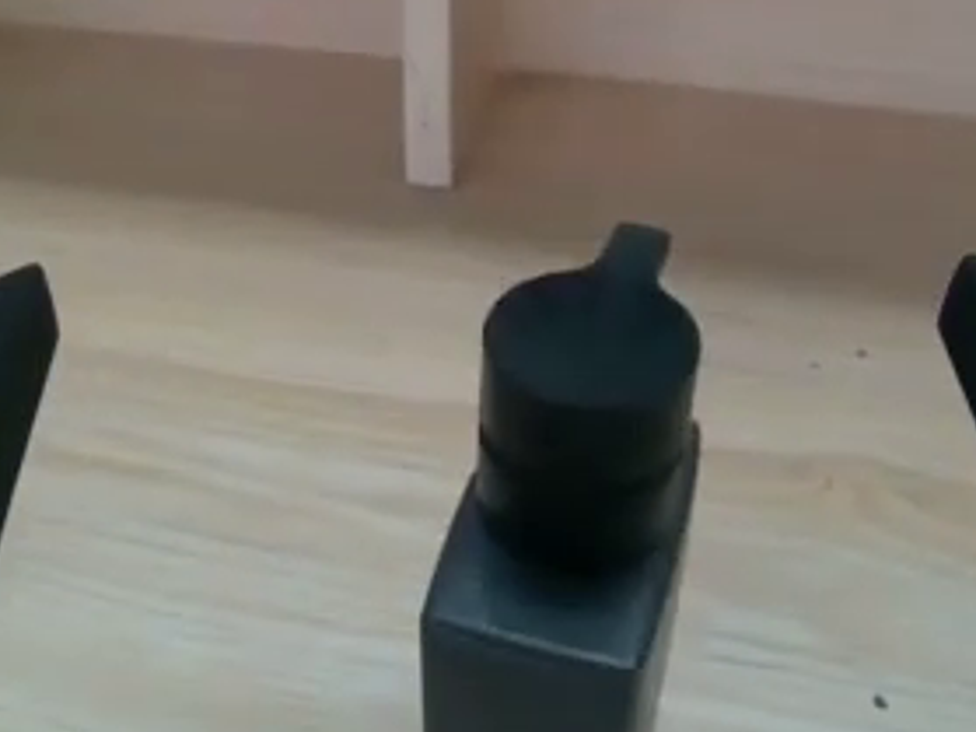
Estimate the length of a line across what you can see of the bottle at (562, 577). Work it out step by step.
True size ≈ 3.6 cm
Edges: (440, 554), (677, 600)
Size in the image = sqrt((677 - 440)^2 + (600 - 554)^2) = 241 px
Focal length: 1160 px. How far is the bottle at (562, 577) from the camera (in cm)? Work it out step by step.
Distance from the camera = focal length * true size / size in the image = 1160 * 3.6 / 241 = 17.3 cm
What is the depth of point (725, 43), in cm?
47.1
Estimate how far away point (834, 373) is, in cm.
35.5
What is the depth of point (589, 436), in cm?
15.6
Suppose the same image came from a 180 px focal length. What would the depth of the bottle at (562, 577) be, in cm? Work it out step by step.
Distance from the camera = focal length * true size / size in the image = 180 * 3.6 / 241 = 2.7 cm
